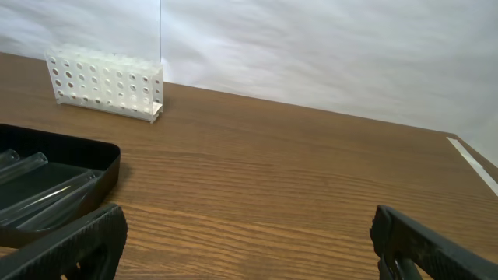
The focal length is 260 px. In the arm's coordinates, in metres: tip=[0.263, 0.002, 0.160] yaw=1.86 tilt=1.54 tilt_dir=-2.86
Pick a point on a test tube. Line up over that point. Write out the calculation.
Test tube: at (40, 201)
Where the gripper would land: below the image
Gap right in the image ≈ -0.209 m
Gap up in the image ≈ 0.138 m
Image right, in the arm's axes = (cos(yaw), sin(yaw)) = (cos(1.86), sin(1.86)) = (-0.285, 0.958)
Image up, in the arm's axes = (-sin(yaw), cos(yaw)) = (-0.958, -0.285)
Move = gap right × image right + gap up × image up = -0.209 × (-0.285, 0.958) + 0.138 × (-0.958, -0.285) = (-0.073, -0.240) m
Goal = tip + move = (0.263, 0.002) + (-0.073, -0.240) = (0.190, -0.238) m
Distance to move = √((-0.073)² + (-0.240)²) = 0.251 m
Lined up before the move (within 0.02 m)? 0.251 ≥ 0.02, so no
